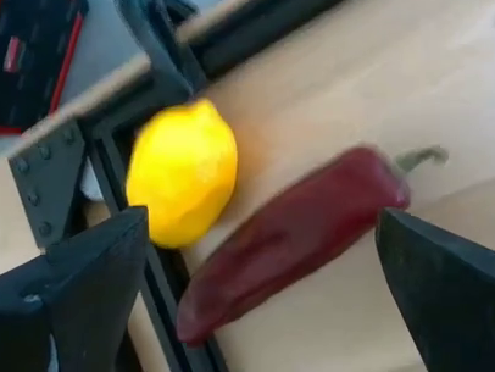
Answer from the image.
To be placed on the yellow lemon, does the long dark red chili have to go down or up in the frame? up
The yellow lemon is where the long dark red chili has to end up. Which way does it move, left or right? left
I need to know whether the long dark red chili is too wide for fingers that open to 2 centimetres. Is it? yes
